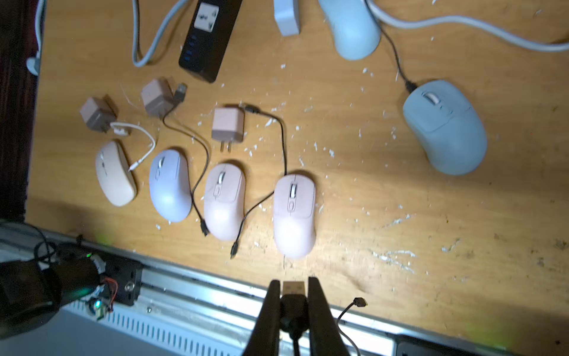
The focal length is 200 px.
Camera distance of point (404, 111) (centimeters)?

Approximately 24.6 cm.

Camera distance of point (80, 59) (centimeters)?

Approximately 40.2 cm.

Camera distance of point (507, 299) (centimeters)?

Approximately 23.0 cm.

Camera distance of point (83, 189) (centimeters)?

Approximately 39.1 cm.

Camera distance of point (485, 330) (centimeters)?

Approximately 23.4 cm.

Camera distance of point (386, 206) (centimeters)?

Approximately 26.3 cm.

